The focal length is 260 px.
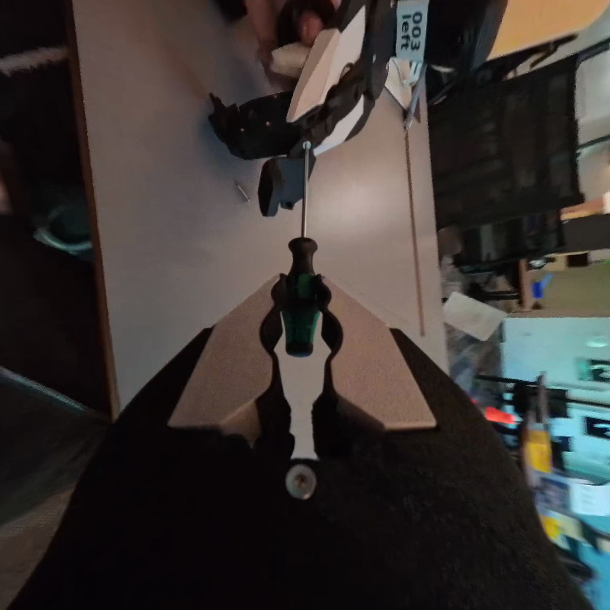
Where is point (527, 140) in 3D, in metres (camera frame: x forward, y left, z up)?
(0.839, -0.730, 0.539)

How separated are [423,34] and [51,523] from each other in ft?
1.61

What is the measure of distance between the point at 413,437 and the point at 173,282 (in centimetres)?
20.7

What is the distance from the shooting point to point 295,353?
0.13m

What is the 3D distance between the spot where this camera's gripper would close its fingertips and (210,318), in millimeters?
119

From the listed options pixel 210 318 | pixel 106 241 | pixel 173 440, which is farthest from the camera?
pixel 210 318

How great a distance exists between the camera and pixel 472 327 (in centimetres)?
215.8

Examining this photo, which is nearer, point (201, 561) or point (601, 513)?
point (201, 561)

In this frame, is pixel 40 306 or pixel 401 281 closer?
pixel 40 306

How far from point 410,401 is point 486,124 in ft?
3.92

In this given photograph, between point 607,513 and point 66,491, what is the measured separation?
12.437 feet

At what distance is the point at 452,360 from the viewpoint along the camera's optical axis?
10.282ft

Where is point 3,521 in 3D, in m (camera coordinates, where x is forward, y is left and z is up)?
(0.168, 0.197, -0.142)

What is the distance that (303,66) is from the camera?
0.18 m

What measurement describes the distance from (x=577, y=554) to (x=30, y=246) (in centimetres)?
539.2

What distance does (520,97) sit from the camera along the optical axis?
0.83 m

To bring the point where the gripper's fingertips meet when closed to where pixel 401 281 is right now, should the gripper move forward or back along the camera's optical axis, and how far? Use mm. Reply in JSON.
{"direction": "forward", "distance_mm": 385}

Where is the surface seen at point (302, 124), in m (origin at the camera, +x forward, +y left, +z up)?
(0.174, 0.001, 0.123)

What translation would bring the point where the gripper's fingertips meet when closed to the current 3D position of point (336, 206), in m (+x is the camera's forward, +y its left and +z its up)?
(0.231, -0.048, 0.133)

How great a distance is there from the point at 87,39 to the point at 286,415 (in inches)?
13.79

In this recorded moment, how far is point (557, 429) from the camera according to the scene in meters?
3.83

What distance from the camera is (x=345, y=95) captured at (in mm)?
190

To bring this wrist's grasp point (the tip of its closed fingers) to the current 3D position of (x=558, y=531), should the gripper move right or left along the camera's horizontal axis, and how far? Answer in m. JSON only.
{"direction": "right", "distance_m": 2.288}

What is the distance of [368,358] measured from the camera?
0.269 feet

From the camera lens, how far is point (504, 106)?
2.784 feet

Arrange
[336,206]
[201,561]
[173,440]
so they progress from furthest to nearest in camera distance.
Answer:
[336,206] > [173,440] > [201,561]
